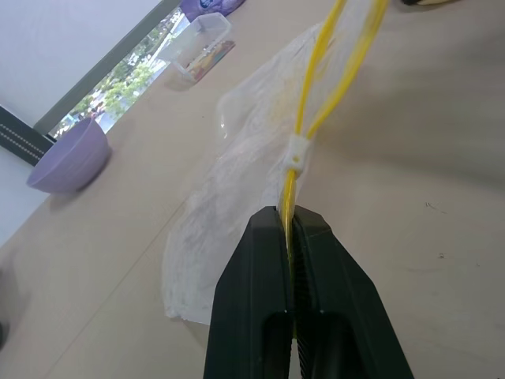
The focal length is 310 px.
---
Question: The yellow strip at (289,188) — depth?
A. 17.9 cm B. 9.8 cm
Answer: B

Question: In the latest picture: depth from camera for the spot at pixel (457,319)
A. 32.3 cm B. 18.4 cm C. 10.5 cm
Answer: C

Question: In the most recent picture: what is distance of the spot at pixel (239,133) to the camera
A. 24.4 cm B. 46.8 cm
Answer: A

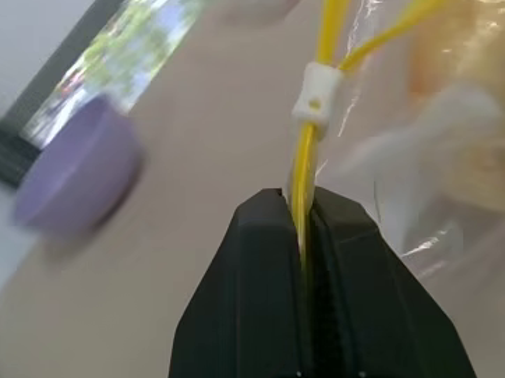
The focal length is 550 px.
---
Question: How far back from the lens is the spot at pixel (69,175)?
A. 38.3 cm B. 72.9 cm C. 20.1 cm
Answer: A

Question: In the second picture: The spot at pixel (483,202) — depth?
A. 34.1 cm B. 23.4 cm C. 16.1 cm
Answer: C

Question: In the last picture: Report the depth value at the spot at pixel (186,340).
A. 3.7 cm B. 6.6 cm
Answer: B

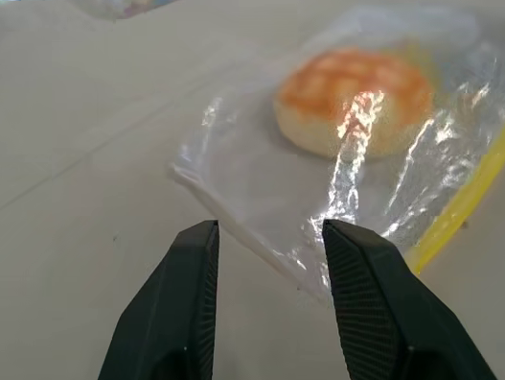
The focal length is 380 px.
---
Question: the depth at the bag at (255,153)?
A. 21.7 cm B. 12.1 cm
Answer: A

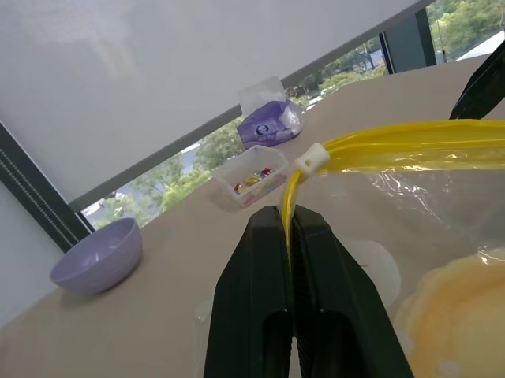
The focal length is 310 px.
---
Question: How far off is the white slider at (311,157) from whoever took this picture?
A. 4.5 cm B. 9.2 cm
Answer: B

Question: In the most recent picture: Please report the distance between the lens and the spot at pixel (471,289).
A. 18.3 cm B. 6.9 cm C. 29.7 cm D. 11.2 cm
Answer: A

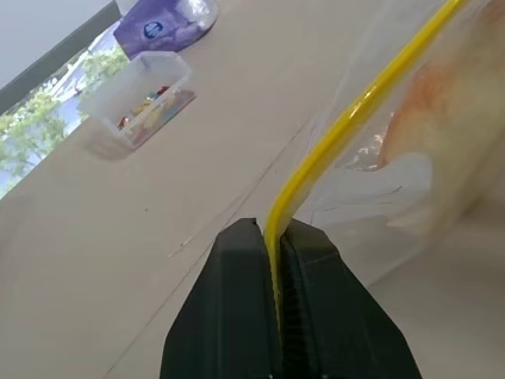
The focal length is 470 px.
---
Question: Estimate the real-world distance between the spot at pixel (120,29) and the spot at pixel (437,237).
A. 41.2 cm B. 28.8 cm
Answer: A

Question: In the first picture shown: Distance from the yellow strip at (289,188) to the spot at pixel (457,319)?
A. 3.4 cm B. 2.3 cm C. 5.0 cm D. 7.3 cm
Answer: D

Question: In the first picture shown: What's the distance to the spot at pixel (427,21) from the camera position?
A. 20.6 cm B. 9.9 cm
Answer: A

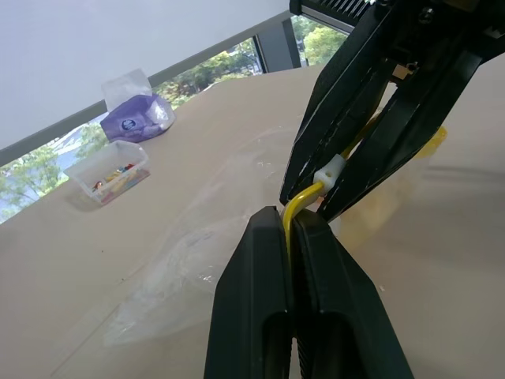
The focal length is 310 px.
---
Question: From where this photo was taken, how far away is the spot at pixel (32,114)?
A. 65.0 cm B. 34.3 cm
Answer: A

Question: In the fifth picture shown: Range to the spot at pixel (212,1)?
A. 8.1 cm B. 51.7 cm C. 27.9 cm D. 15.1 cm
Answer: B

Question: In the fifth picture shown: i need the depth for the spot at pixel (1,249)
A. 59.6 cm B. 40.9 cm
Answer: B

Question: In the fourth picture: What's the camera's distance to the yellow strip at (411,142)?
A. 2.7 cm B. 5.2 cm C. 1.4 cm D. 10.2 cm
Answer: D

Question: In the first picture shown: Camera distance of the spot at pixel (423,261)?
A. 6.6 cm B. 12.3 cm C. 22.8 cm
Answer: B

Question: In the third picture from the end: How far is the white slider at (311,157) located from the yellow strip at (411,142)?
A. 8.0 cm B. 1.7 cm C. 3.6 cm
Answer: C

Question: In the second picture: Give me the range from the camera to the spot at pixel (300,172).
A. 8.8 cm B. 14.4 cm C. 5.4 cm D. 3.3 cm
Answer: A

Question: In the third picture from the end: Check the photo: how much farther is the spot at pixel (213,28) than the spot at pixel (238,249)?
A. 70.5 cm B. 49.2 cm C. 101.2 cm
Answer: A

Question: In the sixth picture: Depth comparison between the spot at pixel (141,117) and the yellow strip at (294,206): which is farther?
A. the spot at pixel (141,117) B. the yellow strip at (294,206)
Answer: A

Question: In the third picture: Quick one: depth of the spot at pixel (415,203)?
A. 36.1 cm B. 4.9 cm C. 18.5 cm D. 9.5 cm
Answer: C

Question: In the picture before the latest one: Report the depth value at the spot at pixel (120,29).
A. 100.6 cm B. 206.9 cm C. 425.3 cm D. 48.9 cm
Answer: D

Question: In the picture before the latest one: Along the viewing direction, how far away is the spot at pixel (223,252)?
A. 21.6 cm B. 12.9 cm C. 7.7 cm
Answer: C

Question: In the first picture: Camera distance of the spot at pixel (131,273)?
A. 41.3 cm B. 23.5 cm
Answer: B

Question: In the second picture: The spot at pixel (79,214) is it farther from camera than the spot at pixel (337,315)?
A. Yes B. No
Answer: A

